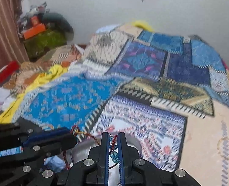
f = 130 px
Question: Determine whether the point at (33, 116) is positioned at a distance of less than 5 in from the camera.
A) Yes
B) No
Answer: B) No

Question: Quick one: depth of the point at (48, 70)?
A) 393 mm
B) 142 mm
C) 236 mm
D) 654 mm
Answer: D) 654 mm

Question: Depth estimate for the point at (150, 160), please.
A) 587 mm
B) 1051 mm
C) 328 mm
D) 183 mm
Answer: D) 183 mm

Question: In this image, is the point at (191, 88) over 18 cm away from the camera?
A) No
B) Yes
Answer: B) Yes

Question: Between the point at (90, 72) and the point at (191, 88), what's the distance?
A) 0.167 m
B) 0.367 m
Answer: B) 0.367 m

